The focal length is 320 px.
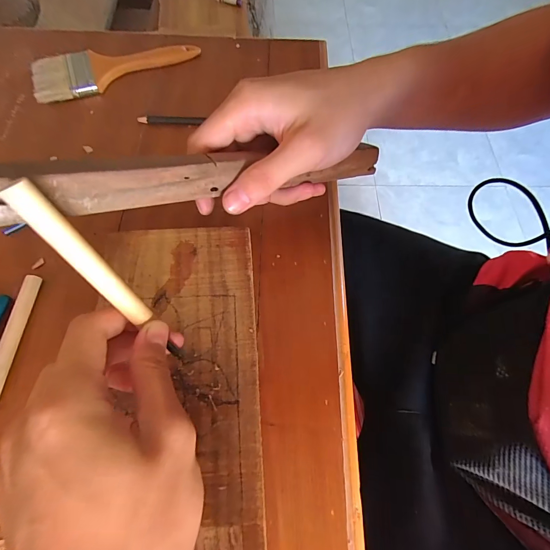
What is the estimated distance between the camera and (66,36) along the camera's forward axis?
1.411ft

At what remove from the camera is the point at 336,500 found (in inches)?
8.75

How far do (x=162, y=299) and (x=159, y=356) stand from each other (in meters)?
0.074

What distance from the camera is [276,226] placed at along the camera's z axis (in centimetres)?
30.5

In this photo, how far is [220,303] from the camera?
0.236m

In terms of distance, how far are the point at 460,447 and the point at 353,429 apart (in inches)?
5.91

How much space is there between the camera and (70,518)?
0.108 meters

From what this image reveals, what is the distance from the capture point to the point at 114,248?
25.0 centimetres

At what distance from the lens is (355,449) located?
24.2cm

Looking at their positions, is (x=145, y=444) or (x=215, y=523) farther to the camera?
(x=215, y=523)

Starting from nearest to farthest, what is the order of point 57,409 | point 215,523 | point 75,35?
point 57,409 → point 215,523 → point 75,35

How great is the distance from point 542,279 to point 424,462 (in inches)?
9.12

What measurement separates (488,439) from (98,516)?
32.4 cm

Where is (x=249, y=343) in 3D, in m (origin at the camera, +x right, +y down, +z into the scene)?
(-0.018, 0.047, 0.225)

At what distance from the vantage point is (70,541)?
106mm

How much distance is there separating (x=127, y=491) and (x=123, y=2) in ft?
4.844

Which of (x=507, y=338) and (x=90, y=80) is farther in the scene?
(x=90, y=80)

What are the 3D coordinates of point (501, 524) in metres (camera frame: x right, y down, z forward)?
(0.205, 0.226, 0.294)

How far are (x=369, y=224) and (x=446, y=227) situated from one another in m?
0.829

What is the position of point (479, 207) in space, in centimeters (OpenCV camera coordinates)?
(74.2, -24.6, 117.9)

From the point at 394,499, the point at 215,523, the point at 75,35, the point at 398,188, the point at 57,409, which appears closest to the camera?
the point at 57,409

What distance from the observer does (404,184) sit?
1226mm

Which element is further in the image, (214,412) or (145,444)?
(214,412)
